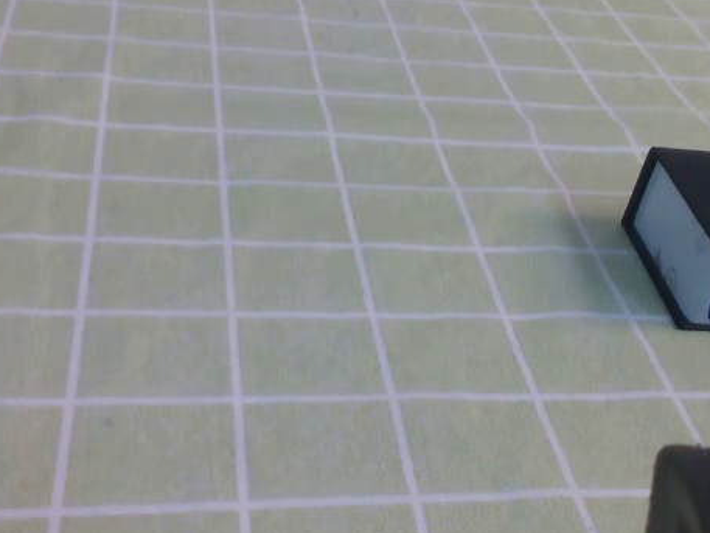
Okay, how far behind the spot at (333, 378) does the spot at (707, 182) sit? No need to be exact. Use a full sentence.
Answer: The camera's distance to the spot at (707, 182) is greater than its distance to the spot at (333, 378) by 5 cm.
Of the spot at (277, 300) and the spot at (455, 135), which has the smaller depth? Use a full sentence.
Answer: Measured from the camera, the closer of the spot at (277, 300) and the spot at (455, 135) is the spot at (277, 300).
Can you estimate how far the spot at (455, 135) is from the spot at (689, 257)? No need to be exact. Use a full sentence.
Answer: Between the spot at (689, 257) and the spot at (455, 135), the distance is 13 cm.
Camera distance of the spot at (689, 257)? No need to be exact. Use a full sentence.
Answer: Measured from the camera, the spot at (689, 257) is 35 cm away.
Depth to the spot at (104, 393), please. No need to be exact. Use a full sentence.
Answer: From the viewpoint of this photo, the spot at (104, 393) is 29 cm away.
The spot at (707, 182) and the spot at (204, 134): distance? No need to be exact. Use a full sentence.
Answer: The segment joining the spot at (707, 182) and the spot at (204, 134) has a length of 21 cm.
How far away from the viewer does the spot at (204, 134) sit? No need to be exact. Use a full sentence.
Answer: The spot at (204, 134) sits 41 cm from the camera.
